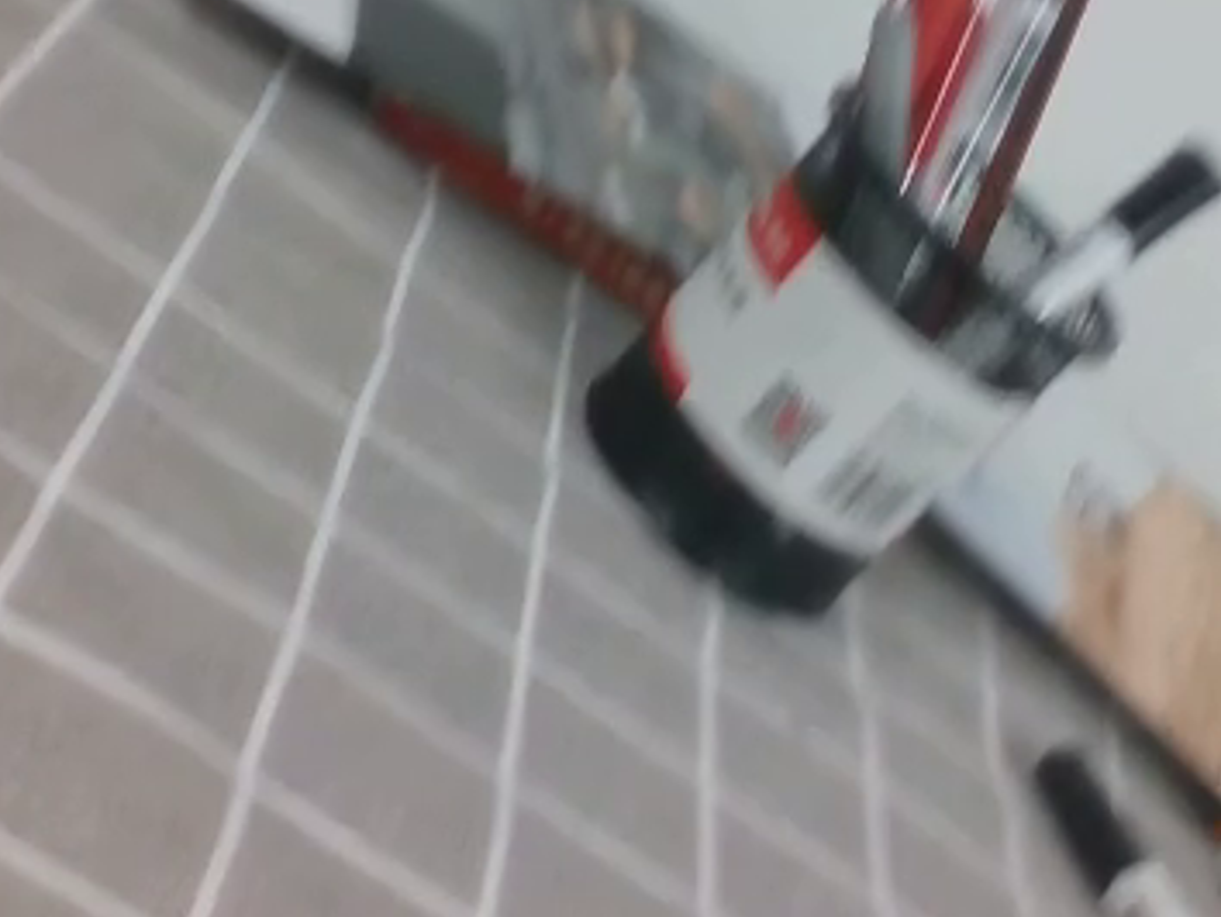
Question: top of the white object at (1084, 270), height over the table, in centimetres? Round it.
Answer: 12 cm

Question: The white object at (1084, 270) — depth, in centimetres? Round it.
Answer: 49 cm

